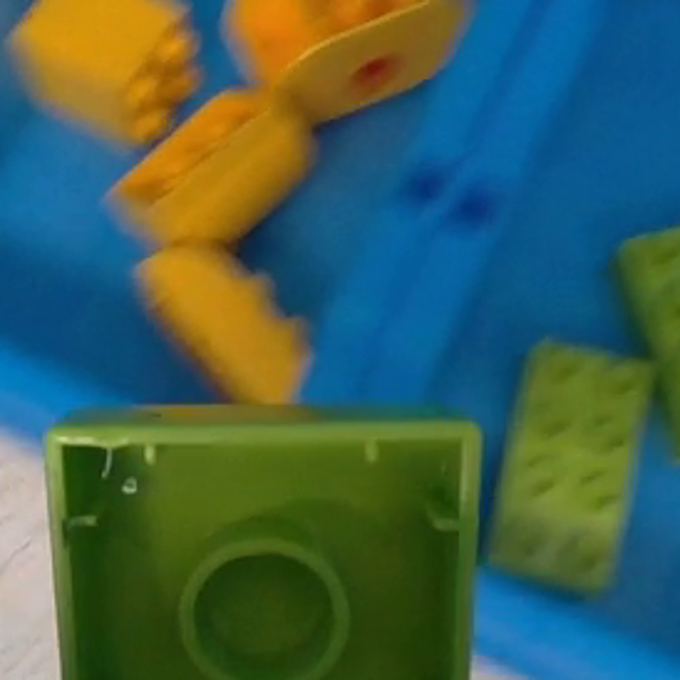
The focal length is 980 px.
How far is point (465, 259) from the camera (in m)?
0.177
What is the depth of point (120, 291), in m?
0.294
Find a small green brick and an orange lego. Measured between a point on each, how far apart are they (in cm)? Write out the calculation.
Small green brick: at (574, 450), depth ≈ 25.8 cm
Orange lego: at (341, 23), depth ≈ 27.2 cm
Offset across the image ≈ 13.5 cm
Depth offset = 27.2 - 25.8 = 1.4 cm
Straight-line distance = √(offset across the image² + depth offset²) = √(13.5² + 1.4²) = 13.6 cm
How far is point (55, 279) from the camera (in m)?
0.296
